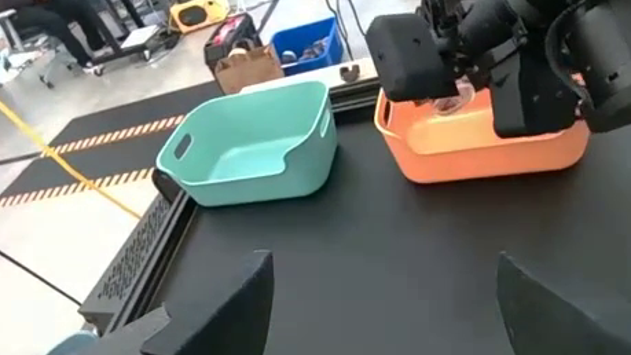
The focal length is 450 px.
Distance from the claw tips to the orange bin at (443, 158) is estimated at thirty-three centimetres.
